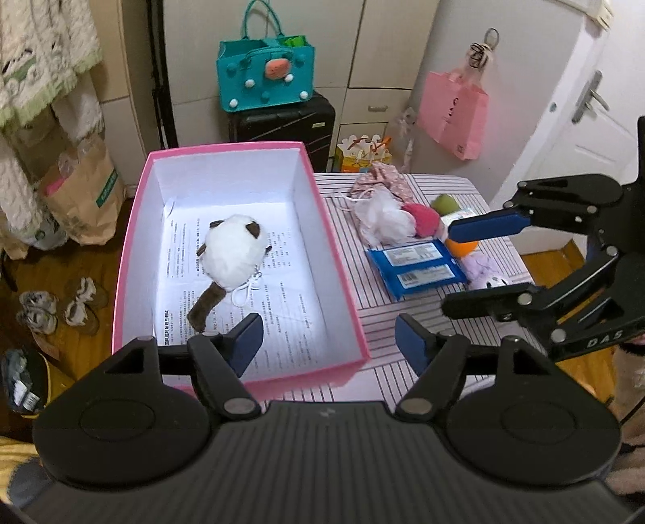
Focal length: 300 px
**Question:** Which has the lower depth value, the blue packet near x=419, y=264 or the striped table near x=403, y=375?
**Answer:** The striped table is nearer the lens.

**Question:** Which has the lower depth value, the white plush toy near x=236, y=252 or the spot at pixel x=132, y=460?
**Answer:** The spot at pixel x=132, y=460 is nearer the lens.

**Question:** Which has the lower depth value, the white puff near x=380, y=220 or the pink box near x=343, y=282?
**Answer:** The pink box is nearer the lens.

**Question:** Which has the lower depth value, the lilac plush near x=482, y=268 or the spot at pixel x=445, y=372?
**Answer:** The spot at pixel x=445, y=372 is nearer the lens.

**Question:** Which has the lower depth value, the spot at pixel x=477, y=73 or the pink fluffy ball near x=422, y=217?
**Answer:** The pink fluffy ball near x=422, y=217 is nearer the lens.

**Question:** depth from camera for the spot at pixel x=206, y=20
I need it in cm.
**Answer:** Maybe 69.4 cm.

